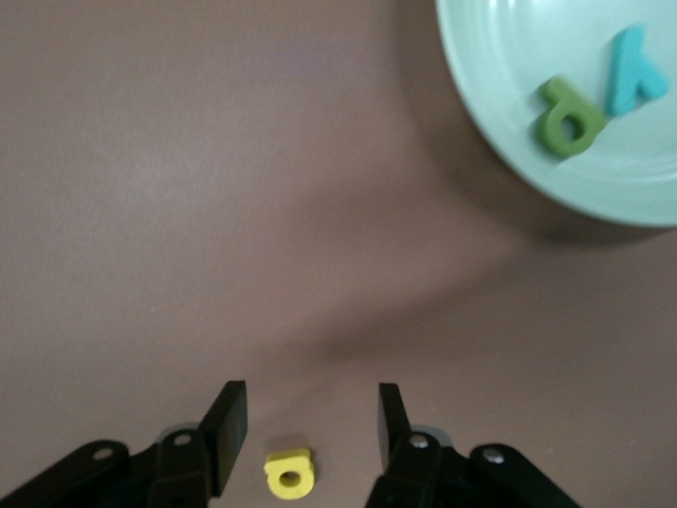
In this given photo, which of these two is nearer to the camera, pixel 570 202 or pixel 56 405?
pixel 570 202

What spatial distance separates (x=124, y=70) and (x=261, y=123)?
65 millimetres

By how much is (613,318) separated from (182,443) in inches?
8.03

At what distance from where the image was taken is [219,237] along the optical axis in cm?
19.7

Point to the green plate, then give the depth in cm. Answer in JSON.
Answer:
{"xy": [497, 74], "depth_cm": 17.2}

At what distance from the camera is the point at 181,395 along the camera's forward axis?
0.700 feet

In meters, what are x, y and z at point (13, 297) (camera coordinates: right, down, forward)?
(-0.164, 0.021, 0.203)

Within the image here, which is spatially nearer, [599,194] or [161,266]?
[599,194]

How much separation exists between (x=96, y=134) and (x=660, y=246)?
0.896 ft

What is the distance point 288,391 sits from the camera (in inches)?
8.38

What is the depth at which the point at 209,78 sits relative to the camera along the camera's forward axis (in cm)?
18.3

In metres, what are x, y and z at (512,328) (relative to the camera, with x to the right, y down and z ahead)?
(0.086, 0.037, 0.206)

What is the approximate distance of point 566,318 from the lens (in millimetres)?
205

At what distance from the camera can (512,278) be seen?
200 millimetres

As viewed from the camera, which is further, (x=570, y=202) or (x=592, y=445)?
(x=592, y=445)

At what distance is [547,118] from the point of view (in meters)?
0.174

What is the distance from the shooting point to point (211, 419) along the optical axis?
0.126 m

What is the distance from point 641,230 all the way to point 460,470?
15.9 cm
